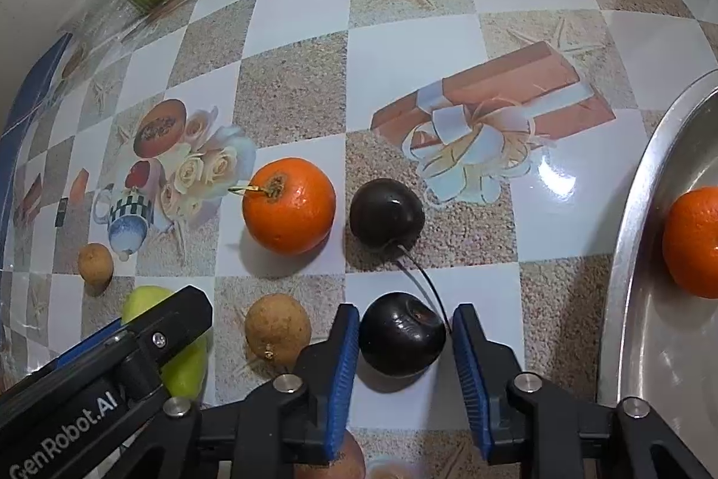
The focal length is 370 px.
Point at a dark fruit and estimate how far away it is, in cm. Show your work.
Location: (402, 334)
Endpoints: (367, 309), (431, 363)
Span in pixels = sqrt((431 - 367)^2 + (363 - 309)^2) = 84 px
True span ≈ 2.7 cm
Distance = focal length * true span / span in pixels = 370 * 2.7 / 84 = 11.9 cm
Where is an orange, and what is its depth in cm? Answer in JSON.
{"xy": [709, 237], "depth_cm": 8.6}
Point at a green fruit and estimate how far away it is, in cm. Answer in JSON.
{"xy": [183, 374], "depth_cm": 11.6}
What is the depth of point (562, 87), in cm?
13.9
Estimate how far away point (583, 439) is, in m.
0.06
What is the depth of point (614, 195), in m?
0.12
